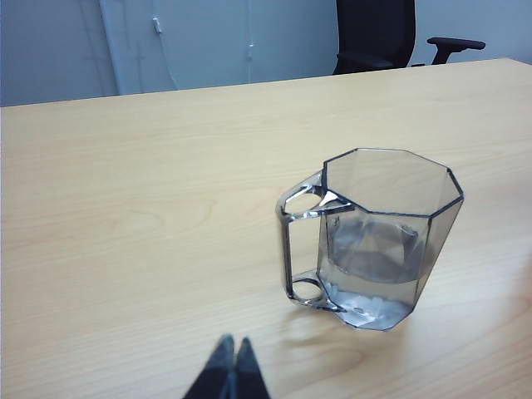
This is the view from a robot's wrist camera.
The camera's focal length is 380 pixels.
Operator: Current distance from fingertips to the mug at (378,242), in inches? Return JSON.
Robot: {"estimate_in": 5.2}
